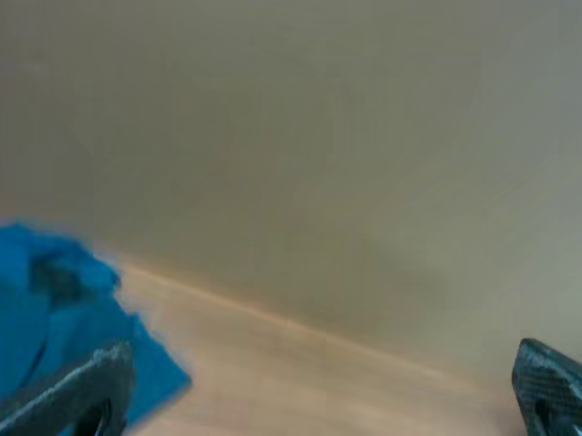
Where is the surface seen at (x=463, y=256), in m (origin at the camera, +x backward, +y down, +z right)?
(-0.622, 0.063, 0.284)

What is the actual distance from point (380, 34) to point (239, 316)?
475 mm

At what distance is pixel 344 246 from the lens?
63.0 centimetres

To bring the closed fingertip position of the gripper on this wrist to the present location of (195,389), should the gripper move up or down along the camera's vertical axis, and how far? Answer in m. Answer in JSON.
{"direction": "down", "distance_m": 0.186}

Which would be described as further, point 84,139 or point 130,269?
point 130,269

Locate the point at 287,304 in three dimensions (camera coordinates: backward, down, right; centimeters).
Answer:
(-68.8, 15.1, -0.4)

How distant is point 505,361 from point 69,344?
2.352 feet

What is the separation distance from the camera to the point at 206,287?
2.243 ft

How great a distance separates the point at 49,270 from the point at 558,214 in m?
0.758

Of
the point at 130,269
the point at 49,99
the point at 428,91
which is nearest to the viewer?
the point at 428,91

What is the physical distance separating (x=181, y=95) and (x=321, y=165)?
0.214 m

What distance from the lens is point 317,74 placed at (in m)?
0.518

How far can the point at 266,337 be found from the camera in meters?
0.641

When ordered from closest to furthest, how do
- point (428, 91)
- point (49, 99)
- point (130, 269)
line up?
1. point (428, 91)
2. point (49, 99)
3. point (130, 269)

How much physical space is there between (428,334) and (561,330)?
0.246 m

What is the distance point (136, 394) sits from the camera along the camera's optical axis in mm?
468

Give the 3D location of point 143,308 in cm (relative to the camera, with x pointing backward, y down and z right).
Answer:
(-60.1, 13.4, -21.6)

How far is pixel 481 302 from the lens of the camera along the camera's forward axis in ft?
2.164

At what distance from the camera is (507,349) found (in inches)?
27.67

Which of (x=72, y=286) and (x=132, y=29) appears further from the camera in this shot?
(x=72, y=286)

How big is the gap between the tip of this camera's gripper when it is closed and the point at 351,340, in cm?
65.6

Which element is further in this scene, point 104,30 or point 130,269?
point 130,269

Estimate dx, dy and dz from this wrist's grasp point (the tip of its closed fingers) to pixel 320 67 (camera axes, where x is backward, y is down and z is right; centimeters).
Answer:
(-41.9, -23.1, 3.2)

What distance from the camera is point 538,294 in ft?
2.116

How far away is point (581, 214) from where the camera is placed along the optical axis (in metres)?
0.574

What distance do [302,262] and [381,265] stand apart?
13.0cm

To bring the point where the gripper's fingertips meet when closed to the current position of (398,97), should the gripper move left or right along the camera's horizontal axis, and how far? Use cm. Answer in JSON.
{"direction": "right", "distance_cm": 13.8}
